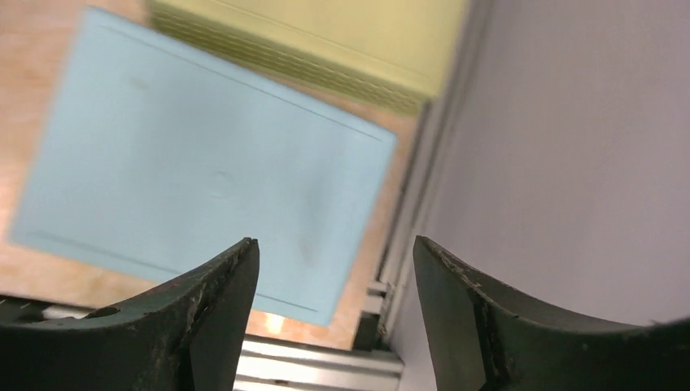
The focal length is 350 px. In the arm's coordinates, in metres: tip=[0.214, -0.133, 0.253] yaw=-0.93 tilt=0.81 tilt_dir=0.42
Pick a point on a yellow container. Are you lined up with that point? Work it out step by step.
Yellow container: at (363, 49)
Where the gripper would land if lowered straight down: (295, 205)
Error right in the picture ≈ 0.058 m
Error up in the picture ≈ 0.136 m
Picture right, in the arm's axes = (cos(yaw), sin(yaw)) = (cos(-0.93), sin(-0.93)) = (0.598, -0.802)
Picture up, in the arm's axes = (-sin(yaw), cos(yaw)) = (0.802, 0.598)
Move = error right * picture right + error up * picture up = 0.058 * (0.598, -0.802) + 0.136 * (0.802, 0.598) = (0.144, 0.035) m
New position = tip + move = (0.214, -0.133) + (0.144, 0.035) = (0.358, -0.098) m
Distance to move = sqrt(0.144^2 + 0.035^2) = 0.148 m
Lined up (within 0.02 m)? 0.148 >= 0.02, so no
